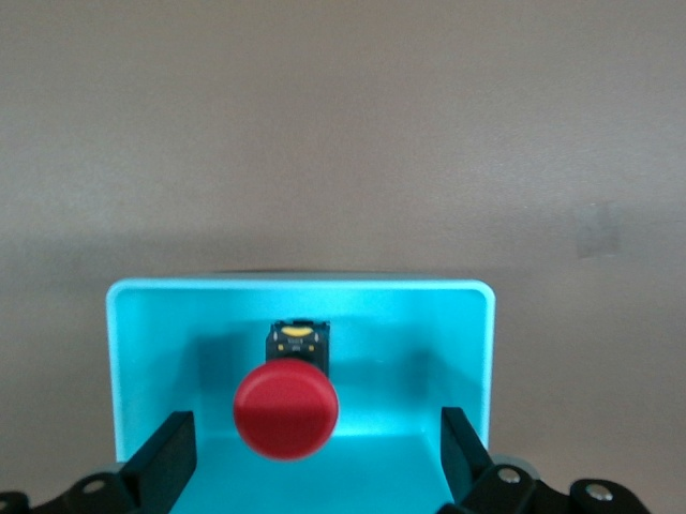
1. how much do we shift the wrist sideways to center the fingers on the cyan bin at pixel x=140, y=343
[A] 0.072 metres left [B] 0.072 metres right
[A]
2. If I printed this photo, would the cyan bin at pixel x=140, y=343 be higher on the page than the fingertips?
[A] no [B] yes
[B]
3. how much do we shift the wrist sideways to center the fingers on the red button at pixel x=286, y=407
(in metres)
0.010 metres left
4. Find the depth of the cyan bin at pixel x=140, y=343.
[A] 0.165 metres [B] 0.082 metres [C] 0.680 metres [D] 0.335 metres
[A]
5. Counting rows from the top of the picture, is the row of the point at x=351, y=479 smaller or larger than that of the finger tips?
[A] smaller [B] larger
[B]
